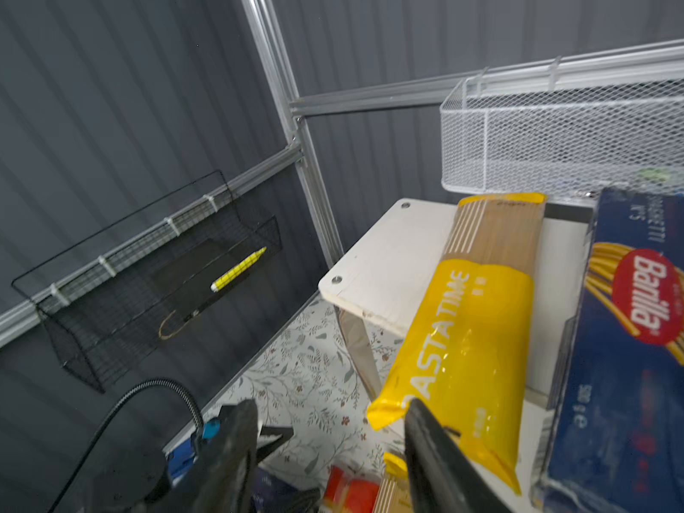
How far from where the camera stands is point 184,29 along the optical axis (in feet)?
1.681

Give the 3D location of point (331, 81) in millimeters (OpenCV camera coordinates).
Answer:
(-23, -349, 603)

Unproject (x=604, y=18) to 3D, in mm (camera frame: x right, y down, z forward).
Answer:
(292, -248, 326)

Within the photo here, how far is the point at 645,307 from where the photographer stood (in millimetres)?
183

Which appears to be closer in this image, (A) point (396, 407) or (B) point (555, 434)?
(B) point (555, 434)

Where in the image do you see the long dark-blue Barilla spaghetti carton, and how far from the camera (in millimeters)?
[647,346], 167 millimeters

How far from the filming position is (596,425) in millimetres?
149

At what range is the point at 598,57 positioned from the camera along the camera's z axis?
334mm

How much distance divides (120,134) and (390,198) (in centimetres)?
54.0

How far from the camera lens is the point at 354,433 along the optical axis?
0.546 meters

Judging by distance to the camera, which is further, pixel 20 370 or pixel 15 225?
pixel 20 370

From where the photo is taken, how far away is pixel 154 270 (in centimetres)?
55.0

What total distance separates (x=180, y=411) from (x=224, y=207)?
1.535 feet

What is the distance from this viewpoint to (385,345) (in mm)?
672

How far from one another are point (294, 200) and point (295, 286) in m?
0.242

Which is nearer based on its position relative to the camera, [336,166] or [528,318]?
[528,318]

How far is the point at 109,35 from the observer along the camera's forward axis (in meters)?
0.438

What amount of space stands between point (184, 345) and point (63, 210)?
0.341 m
